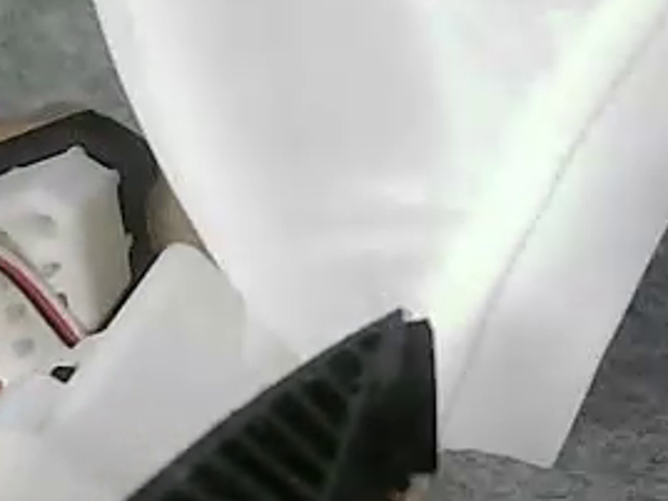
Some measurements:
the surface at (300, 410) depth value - 0.115 meters
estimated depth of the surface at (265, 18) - 0.170 meters
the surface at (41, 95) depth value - 0.212 meters
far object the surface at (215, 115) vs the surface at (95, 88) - the surface at (95, 88)
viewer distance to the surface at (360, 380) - 0.120 meters
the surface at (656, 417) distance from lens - 0.211 meters
